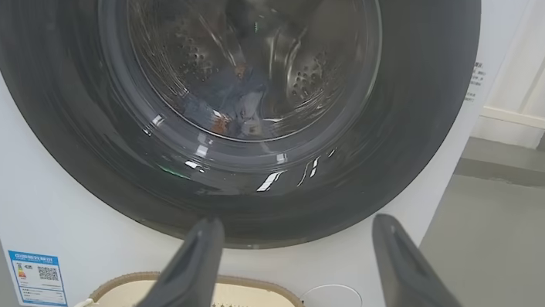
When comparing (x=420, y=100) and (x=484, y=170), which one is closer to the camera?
(x=420, y=100)

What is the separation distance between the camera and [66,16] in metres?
0.380

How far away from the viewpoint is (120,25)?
41.0 cm

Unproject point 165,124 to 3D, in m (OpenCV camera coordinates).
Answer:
(-0.128, -0.034, 0.468)

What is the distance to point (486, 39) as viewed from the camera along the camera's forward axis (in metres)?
0.385

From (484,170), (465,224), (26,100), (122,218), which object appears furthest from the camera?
(484,170)

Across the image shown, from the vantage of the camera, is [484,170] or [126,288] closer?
[126,288]

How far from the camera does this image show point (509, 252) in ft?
3.032

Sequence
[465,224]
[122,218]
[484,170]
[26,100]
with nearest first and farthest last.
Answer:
1. [26,100]
2. [122,218]
3. [465,224]
4. [484,170]

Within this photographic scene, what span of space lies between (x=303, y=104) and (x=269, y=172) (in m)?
0.096

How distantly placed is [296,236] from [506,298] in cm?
60.5

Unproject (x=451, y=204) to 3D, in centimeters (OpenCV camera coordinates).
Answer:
(54.9, 15.9, 110.3)

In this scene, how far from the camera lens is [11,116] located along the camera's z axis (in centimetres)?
43.1

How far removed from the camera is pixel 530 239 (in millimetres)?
996

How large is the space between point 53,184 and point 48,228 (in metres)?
0.074

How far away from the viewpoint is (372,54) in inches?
15.80

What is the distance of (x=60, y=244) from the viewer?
520 mm

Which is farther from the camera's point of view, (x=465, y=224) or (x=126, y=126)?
(x=465, y=224)

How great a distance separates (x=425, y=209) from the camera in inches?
19.39

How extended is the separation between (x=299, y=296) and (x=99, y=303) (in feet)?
0.904

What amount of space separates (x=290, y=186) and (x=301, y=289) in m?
0.202

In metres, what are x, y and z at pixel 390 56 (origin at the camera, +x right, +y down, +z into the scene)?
(0.123, -0.100, 0.384)

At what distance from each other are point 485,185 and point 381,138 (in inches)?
42.59
